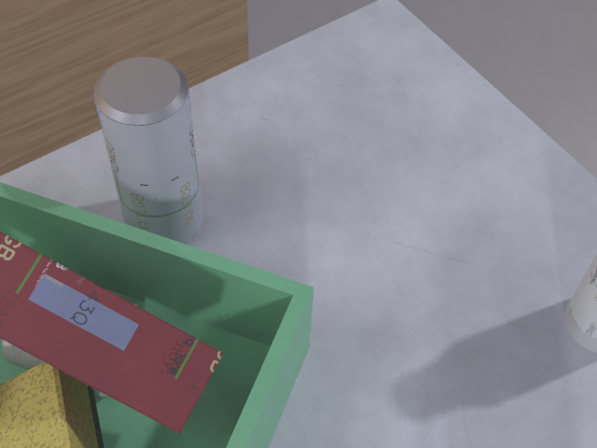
dist the can at (151, 146) to point (222, 343)? (in centimetres) Format: JSON
Answer:
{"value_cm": 13.4}
What's the depth of the can at (151, 146) in this frame? (in centimetres) Format: JSON
Answer:
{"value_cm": 49.2}
Point (287, 119) vs point (29, 284): is the first one farther from the camera? Format: JSON
Answer:
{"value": true}
Depth check: which is nearer the camera, point (199, 72) or point (13, 294)? Format: JSON
Answer:
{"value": "point (13, 294)"}
Is distance camera to point (588, 45) smaller than 430 centimetres? Format: JSON
Answer:
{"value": true}
